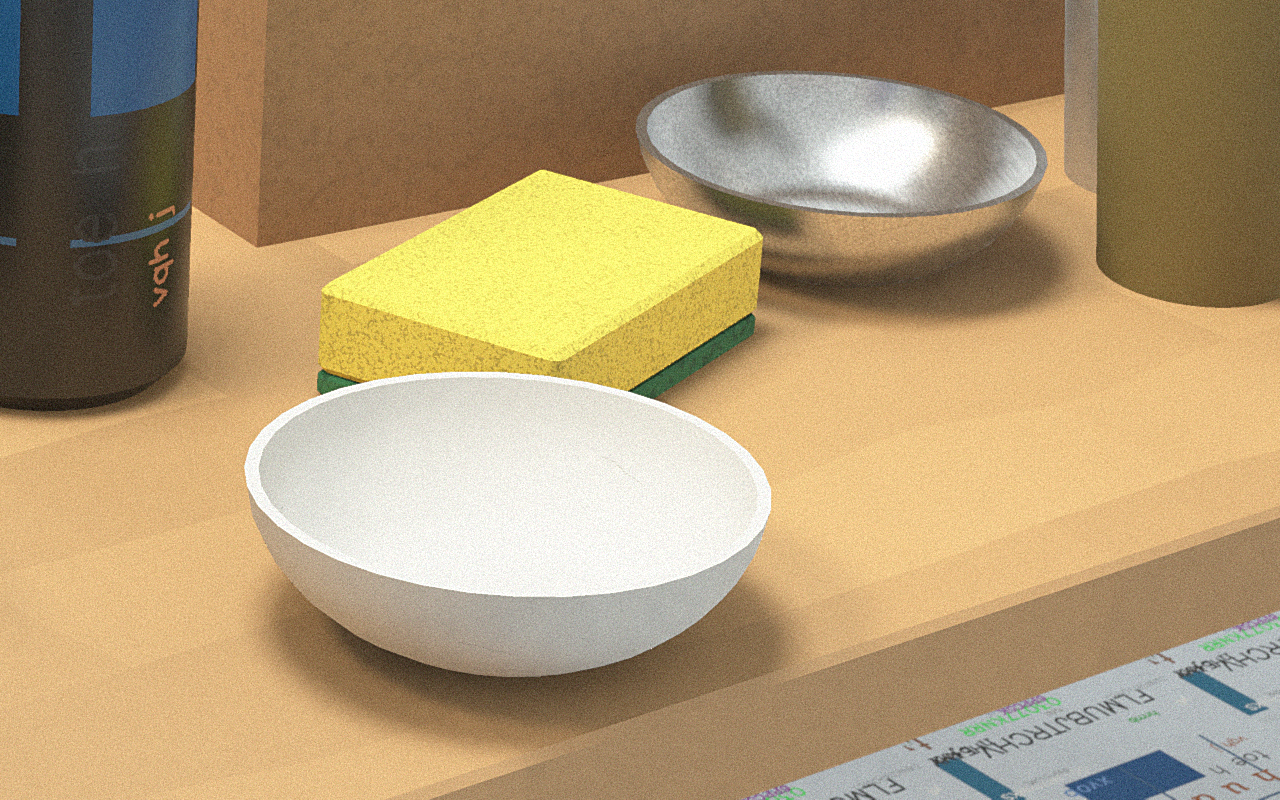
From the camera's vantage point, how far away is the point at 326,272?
3.638ft

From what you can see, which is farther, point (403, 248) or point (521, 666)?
point (403, 248)

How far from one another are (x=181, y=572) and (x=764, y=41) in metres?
0.326

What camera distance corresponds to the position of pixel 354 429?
956 mm

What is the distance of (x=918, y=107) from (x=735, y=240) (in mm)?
127

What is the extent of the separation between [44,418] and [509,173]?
197 mm

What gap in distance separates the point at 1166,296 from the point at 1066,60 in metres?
0.101

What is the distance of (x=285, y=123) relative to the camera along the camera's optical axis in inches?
43.76

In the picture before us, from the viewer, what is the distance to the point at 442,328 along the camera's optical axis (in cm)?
101.0

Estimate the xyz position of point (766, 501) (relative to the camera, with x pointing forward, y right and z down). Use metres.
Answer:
(0.918, 0.027, 0.022)

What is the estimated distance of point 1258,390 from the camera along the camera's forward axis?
108.4cm

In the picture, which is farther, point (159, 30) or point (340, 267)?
point (340, 267)

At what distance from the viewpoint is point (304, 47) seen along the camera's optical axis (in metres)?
1.106

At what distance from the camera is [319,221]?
1.130 m

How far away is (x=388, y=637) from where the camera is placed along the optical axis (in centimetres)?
88.5

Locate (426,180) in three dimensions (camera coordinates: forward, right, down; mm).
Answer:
(1147, -58, -59)

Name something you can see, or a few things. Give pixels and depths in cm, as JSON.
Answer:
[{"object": "bowl", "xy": [842, 168], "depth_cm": 118.0}]

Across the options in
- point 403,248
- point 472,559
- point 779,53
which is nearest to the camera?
point 472,559
